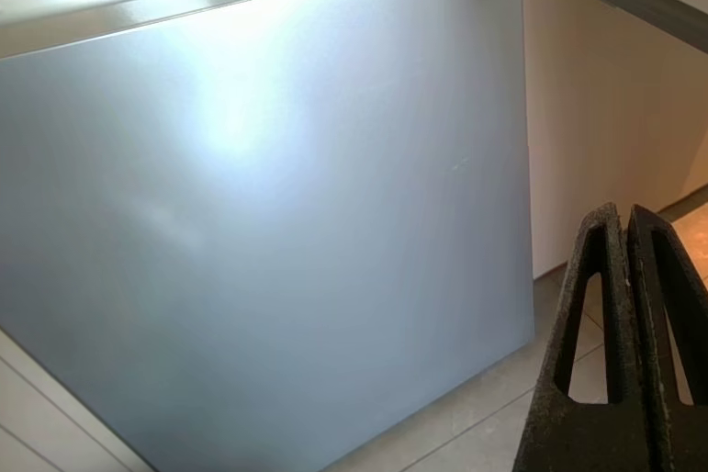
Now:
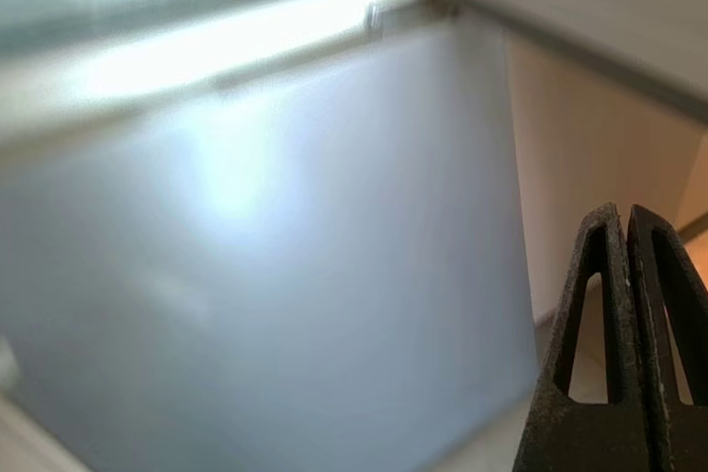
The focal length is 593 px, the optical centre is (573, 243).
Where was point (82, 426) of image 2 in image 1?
[65, 350]
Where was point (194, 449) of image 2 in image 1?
[181, 382]
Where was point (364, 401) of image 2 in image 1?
[356, 346]
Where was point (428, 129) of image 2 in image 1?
[436, 65]
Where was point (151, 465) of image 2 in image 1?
[136, 395]
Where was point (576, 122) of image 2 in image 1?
[590, 73]
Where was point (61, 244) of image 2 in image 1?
[42, 157]
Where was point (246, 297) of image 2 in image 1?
[239, 229]
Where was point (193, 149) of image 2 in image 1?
[186, 66]
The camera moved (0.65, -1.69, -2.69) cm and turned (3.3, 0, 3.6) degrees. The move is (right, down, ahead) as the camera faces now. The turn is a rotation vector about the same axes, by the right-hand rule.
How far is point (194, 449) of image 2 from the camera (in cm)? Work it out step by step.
Same point in image 1: (181, 382)
Lens distortion: small
Without the rotation = (181, 382) rotated by (-3.3, 0, -3.6) degrees = (185, 443)
Disparity in x = 185 - 194 = -9 px, too small to triangulate
Depth ≈ 73.5 cm
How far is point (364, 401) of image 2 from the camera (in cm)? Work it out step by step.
Same point in image 1: (356, 346)
Lens distortion: small
Without the rotation = (356, 346) rotated by (-3.3, 0, -3.6) degrees = (361, 395)
Disparity in y = 395 - 401 = -6 px, too small to triangulate
Depth ≈ 89.1 cm
